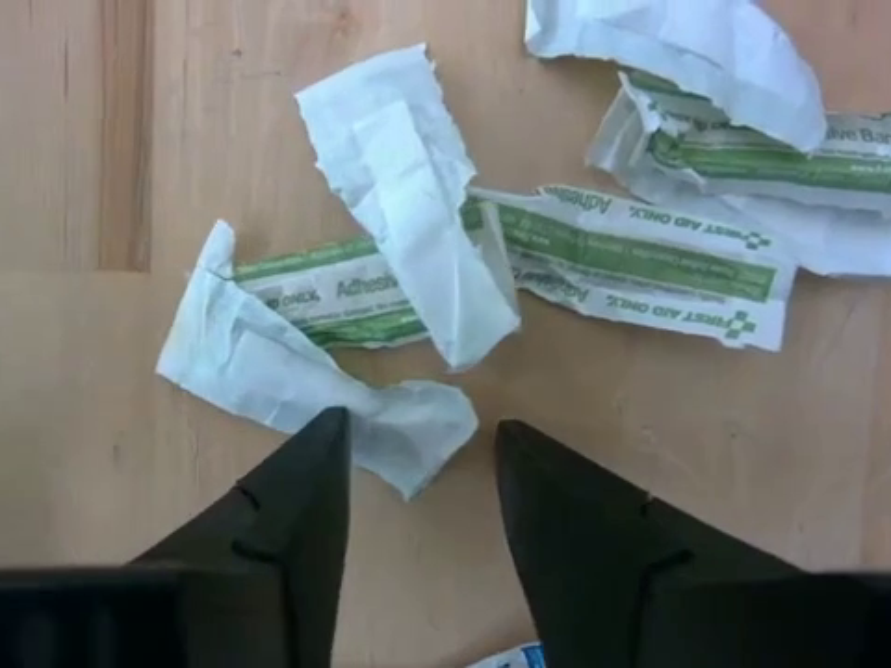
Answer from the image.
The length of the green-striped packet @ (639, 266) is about 1.9 inches.
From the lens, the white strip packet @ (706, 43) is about 3.7 inches away.
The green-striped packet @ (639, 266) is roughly 0.8 inches across.
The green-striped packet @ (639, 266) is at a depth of 4.0 inches.
